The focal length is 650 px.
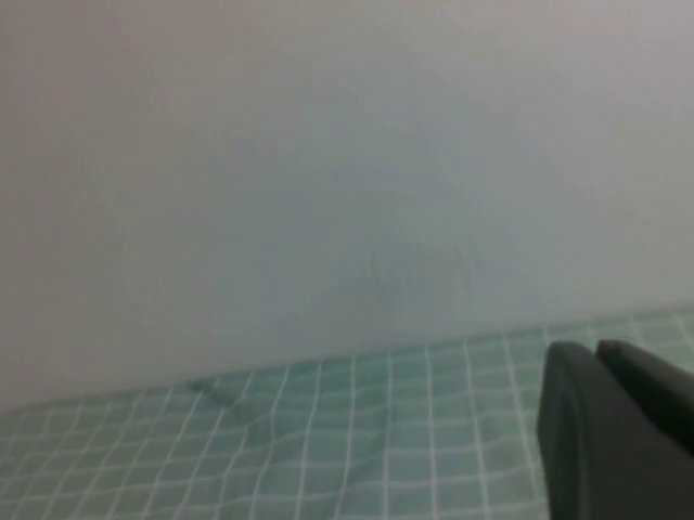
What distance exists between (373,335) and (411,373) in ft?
0.256

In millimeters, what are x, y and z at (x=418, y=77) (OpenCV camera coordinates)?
(79, -189, 653)

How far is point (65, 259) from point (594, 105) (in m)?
0.651

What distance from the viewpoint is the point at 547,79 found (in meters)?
0.641

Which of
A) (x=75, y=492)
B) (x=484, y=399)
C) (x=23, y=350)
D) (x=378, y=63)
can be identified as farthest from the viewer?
(x=23, y=350)

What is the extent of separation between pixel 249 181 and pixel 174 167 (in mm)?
88

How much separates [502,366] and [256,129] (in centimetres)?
38.7

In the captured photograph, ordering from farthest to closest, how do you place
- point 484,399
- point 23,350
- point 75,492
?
point 23,350
point 75,492
point 484,399

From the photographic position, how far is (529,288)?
0.780m

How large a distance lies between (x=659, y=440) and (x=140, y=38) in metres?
0.695

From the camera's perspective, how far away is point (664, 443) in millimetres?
63

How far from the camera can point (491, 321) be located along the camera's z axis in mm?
812

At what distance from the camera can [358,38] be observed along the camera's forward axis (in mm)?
639

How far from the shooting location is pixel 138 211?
0.789 metres

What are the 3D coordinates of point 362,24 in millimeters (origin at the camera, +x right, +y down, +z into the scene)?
(23, -234, 631)

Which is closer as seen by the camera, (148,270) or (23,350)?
(148,270)

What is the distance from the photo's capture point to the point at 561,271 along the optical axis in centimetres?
76.3

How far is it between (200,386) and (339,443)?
27.0cm

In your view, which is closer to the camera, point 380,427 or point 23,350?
point 380,427

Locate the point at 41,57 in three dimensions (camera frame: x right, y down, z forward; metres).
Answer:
(-0.312, -0.222, 0.697)

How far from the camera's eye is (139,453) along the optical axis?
827 mm

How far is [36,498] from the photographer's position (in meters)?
0.810

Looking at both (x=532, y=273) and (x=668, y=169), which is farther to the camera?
(x=532, y=273)
